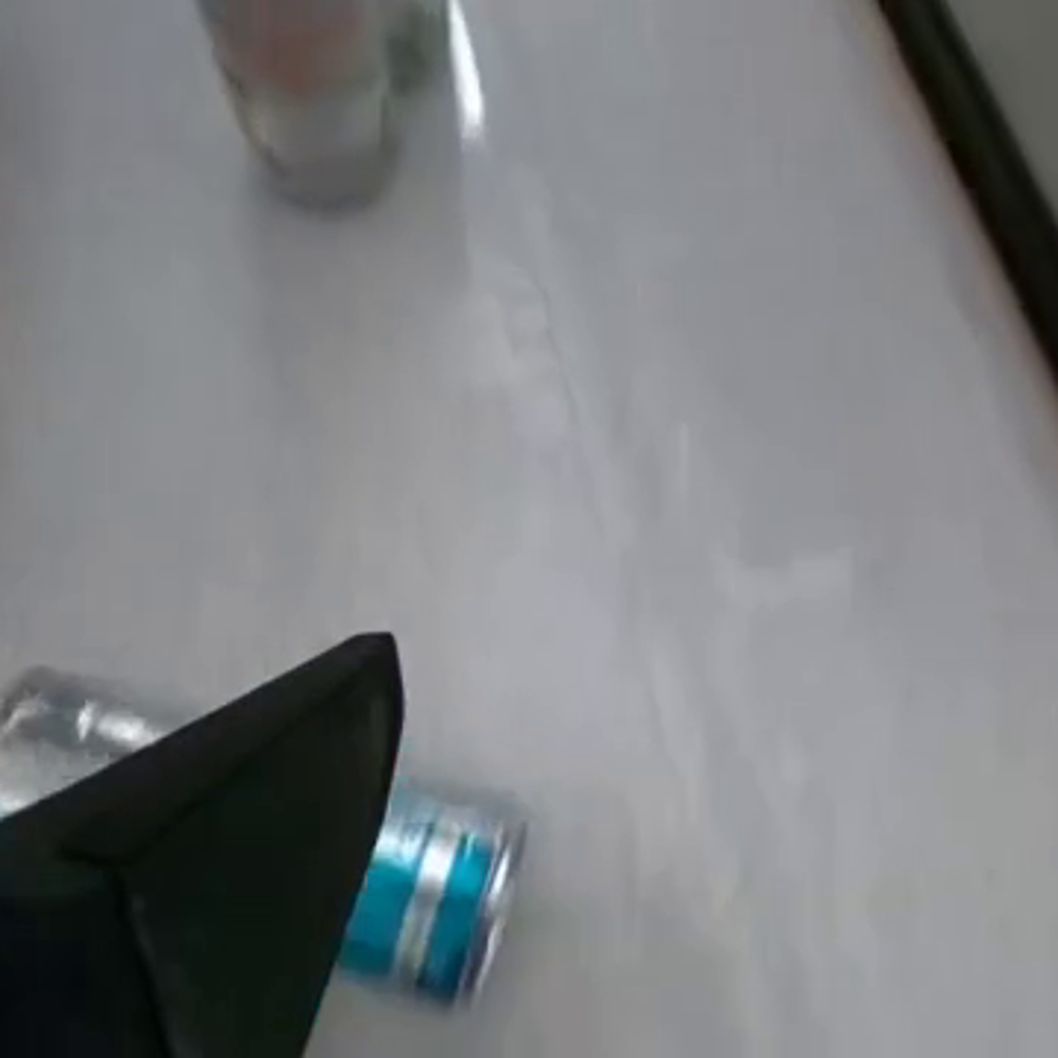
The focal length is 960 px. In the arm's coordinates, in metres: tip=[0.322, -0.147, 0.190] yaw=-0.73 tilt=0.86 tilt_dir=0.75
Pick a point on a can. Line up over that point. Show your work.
Can: pixel (77, 721)
Where the gripper would land: (614, 903)
Error right in the image ≈ -0.136 m
Error up in the image ≈ 0.032 m
Image right, in the arm's axes = (cos(yaw), sin(yaw)) = (cos(-0.73), sin(-0.73)) = (0.745, -0.667)
Image up, in the arm's axes = (-sin(yaw), cos(yaw)) = (0.667, 0.745)
Move = error right × image right + error up × image up = -0.136 × (0.745, -0.667) + 0.032 × (0.667, 0.745) = (-0.080, 0.115) m
New position = tip + move = (0.322, -0.147) + (-0.080, 0.115) = (0.242, -0.032) m
Length of the move = √((-0.080)² + 0.115²) = 0.140 m
Already lined up (within 0.02 m)? 0.140 ≥ 0.02, so no
